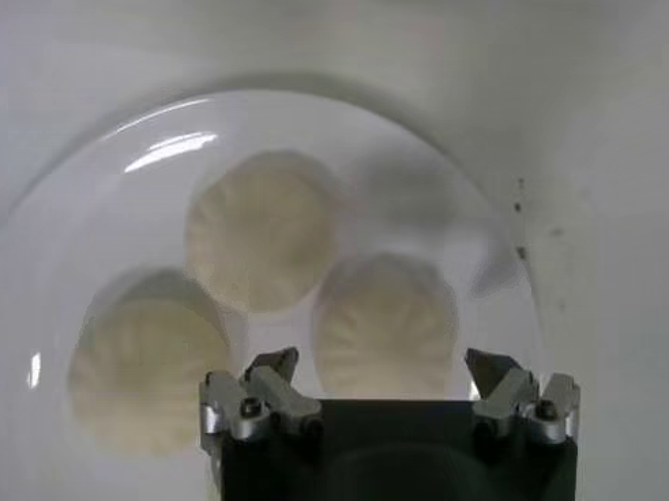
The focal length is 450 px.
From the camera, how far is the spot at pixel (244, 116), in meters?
about 0.241 meters
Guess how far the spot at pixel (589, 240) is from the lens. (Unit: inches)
about 10.9 inches
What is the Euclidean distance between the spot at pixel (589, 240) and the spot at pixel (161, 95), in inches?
about 10.8 inches
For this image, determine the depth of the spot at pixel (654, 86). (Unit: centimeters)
about 28.2 centimeters
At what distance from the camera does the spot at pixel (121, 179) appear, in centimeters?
about 23.8 centimeters
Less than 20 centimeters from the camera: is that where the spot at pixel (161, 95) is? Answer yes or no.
no
